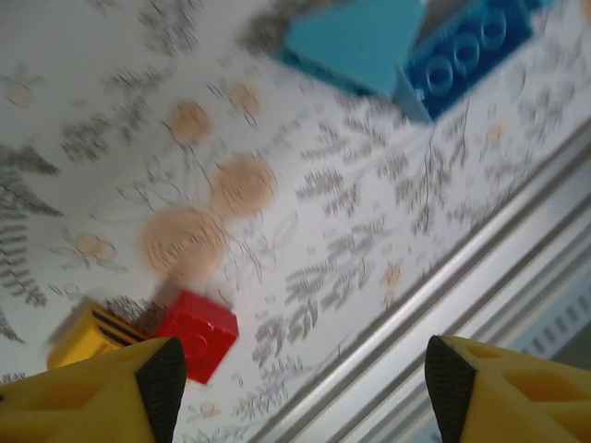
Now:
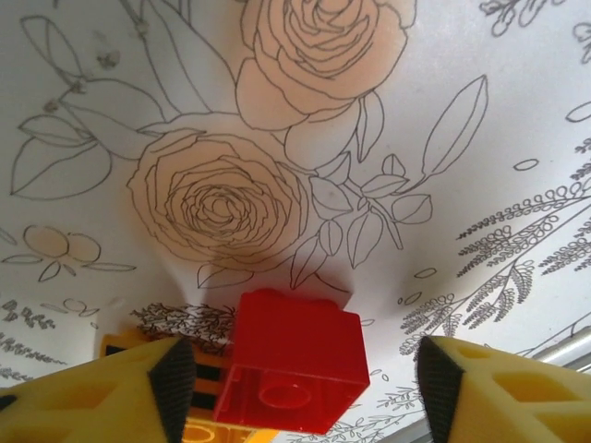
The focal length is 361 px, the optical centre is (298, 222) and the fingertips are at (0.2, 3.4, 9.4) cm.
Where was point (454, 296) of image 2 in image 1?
[283, 317]
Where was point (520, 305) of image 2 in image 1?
[313, 328]
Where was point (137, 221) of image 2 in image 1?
[143, 242]
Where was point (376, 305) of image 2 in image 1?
[244, 317]
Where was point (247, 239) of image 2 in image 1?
[192, 263]
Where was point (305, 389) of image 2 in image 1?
[205, 341]
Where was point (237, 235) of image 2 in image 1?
[188, 260]
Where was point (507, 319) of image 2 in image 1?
[308, 338]
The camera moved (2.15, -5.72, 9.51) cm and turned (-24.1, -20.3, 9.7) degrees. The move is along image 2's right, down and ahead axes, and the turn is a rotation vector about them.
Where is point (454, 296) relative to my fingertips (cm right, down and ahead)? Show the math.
In image 1: (283, 317)
Lens distortion: small
Corrected for the turn = (283, 317) rotated by (24.1, 20.3, -9.7) degrees = (419, 152)
Parallax in y = 152 - 296 = -144 px
Pixels from centre = 152 - 222 = -70 px
Depth = (focal length * move down - pixels from centre * move ahead) / parallax = (361 * (-5.72) - (-70) * 9.51) / (-144) = (-2064.92 - (-665.7)) / (-144) = -1399.22 / (-144) = 9.7 cm
Right of the camera = (x - centre x) * depth / focal length = (454 - 298) * 9.7 / 361 = 4.2 cm
Down from the camera = (y - centre y) * depth / focal length = (296 - 222) * 9.7 / 361 = 2.0 cm
From the fingertips = (right, down, depth) - fingertips = (4.2, 2.0, 9.7) - (0.2, 3.4, 9.4) = (4.0, -1.4, 0.3) cm
Is that point where the fingertips would close? maybe
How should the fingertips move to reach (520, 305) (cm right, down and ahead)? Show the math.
In image 1: (313, 328)
Lens distortion: small
Corrected for the turn = (313, 328) rotated by (24.1, 20.3, -9.7) degrees = (453, 159)
Parallax in y = 159 - 305 = -146 px
Pixels from centre = 159 - 222 = -63 px
Depth = (focal length * move down - pixels from centre * move ahead) / parallax = (361 * (-5.72) - (-63) * 9.51) / (-146) = (-2064.92 - (-599.13)) / (-146) = -1465.79 / (-146) = 10.0 cm
Right of the camera = (x - centre x) * depth / focal length = (520 - 298) * 10.0 / 361 = 6.1 cm
Down from the camera = (y - centre y) * depth / focal length = (305 - 222) * 10.0 / 361 = 2.3 cm
From the fingertips = (right, down, depth) - fingertips = (6.1, 2.3, 10.0) - (0.2, 3.4, 9.4) = (5.9, -1.1, 0.6) cm
Is that point where the fingertips would close? no
